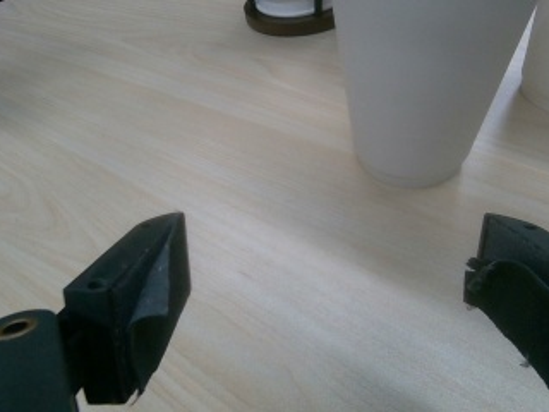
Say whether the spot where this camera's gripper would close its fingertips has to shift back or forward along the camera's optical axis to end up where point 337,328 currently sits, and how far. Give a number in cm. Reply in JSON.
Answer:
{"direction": "forward", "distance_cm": 4.2}

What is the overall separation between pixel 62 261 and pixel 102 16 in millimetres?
335

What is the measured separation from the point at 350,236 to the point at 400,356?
6.0 centimetres

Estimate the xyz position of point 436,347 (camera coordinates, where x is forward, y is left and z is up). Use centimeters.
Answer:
(14.2, -6.4, -5.6)

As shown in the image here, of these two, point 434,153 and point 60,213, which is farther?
point 60,213

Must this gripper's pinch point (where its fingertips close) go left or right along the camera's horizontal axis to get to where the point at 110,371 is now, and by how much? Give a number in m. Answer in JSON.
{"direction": "left", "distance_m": 0.043}

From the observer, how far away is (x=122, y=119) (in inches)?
11.15

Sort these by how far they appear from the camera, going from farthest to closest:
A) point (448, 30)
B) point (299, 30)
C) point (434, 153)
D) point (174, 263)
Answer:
1. point (299, 30)
2. point (434, 153)
3. point (448, 30)
4. point (174, 263)

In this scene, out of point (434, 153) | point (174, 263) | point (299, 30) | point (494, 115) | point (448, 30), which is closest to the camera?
point (174, 263)

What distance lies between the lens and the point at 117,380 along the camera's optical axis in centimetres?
6.4

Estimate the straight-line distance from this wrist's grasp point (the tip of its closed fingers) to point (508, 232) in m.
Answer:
0.05

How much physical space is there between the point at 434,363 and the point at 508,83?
19.6cm

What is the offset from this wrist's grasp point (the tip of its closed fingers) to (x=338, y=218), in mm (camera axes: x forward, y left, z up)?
(78, -18, 2)

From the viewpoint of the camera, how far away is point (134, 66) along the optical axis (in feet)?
1.10

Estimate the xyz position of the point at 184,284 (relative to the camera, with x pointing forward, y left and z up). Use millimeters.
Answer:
(87, 21, -18)

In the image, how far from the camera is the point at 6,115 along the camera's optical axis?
12.38 inches

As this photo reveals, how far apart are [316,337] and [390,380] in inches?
1.28

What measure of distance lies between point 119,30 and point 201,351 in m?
0.36

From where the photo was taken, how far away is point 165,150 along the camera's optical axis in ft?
0.82

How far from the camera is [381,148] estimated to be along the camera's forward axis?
180 mm

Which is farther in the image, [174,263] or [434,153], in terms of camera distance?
[434,153]

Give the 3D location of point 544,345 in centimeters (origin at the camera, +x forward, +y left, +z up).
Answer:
(7.1, -5.5, -2.8)

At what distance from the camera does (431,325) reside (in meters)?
0.15

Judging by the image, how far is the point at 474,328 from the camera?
143 millimetres

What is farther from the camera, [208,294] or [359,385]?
[208,294]

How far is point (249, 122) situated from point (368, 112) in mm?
105

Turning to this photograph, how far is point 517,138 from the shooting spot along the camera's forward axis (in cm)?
20.4
